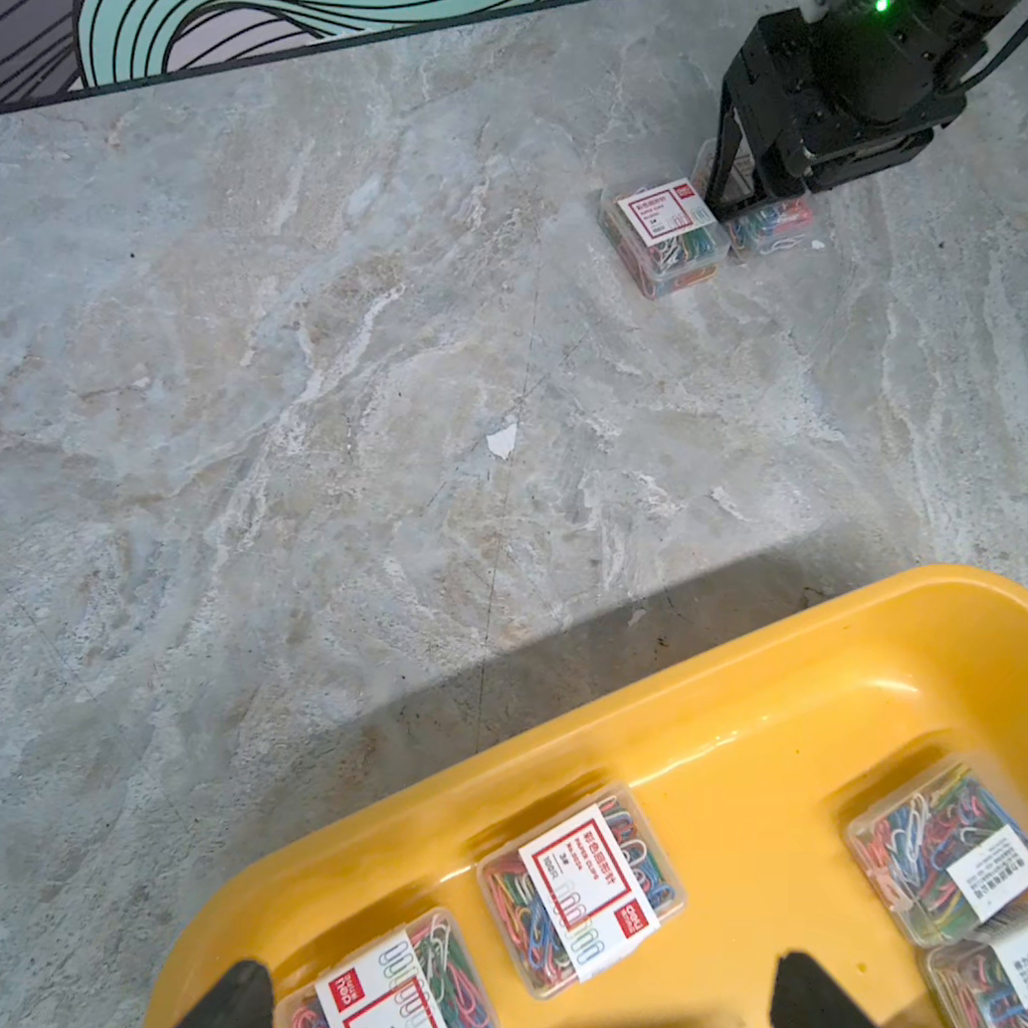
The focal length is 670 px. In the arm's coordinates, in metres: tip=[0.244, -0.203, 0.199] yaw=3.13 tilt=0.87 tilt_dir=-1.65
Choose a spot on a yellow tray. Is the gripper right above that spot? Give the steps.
Yellow tray: at (762, 738)
Where the gripper would land: (483, 930)
Error right in the picture ≈ 0.124 m
Error up in the picture ≈ 0.073 m
Picture right, in the arm's axes = (cos(yaw), sin(yaw)) = (cos(3.13), sin(3.13)) = (-1.000, 0.012)
Picture up, in the arm's axes = (-sin(yaw), cos(yaw)) = (-0.012, -1.000)
Move = error right × picture right + error up × picture up = 0.124 × (-1.000, 0.012) + 0.073 × (-0.012, -1.000) = (-0.125, -0.072) m
New position = tip + move = (0.244, -0.203) + (-0.125, -0.072) = (0.119, -0.275) m
Length of the move = √((-0.125)² + (-0.072)²) = 0.144 m
Lined up (within 0.02 m)? 0.144 ≥ 0.02, so no
